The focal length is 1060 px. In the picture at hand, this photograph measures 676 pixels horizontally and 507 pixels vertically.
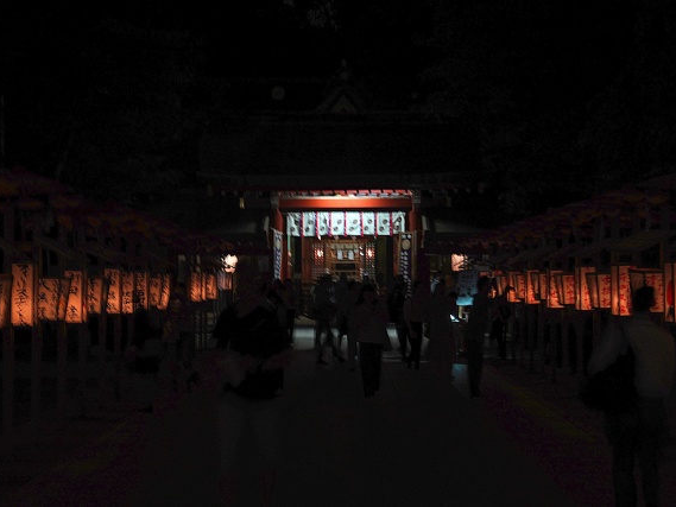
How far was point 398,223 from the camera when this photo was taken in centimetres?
3607

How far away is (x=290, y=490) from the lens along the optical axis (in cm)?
909

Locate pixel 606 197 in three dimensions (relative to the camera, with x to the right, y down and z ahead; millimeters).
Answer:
(3229, -672, 12742)

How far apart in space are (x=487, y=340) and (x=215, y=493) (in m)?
23.6

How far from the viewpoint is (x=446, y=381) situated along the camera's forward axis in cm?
1835

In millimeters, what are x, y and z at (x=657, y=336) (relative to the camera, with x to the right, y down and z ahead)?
(2233, 581, 7397)

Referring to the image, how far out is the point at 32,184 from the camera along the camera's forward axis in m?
10.7

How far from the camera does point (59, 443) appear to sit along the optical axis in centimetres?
1185

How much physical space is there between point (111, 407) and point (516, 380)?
307 inches

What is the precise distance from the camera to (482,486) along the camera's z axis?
9.23 meters

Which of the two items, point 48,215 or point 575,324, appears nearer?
point 48,215

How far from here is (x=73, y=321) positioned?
526 inches

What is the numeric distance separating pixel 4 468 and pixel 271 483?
3.72 meters

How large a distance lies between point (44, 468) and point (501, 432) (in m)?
5.19

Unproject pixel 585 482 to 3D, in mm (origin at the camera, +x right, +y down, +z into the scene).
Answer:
(2201, 2042, 9437)

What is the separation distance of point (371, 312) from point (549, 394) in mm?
3408

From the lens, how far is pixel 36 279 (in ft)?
38.4

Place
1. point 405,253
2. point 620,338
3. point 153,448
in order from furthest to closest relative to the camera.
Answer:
point 405,253
point 153,448
point 620,338

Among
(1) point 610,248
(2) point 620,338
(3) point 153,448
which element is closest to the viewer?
(2) point 620,338

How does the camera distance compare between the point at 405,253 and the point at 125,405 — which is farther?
the point at 405,253

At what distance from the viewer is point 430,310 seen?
18.2 meters

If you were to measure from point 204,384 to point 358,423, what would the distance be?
539 cm

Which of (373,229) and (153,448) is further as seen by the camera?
(373,229)
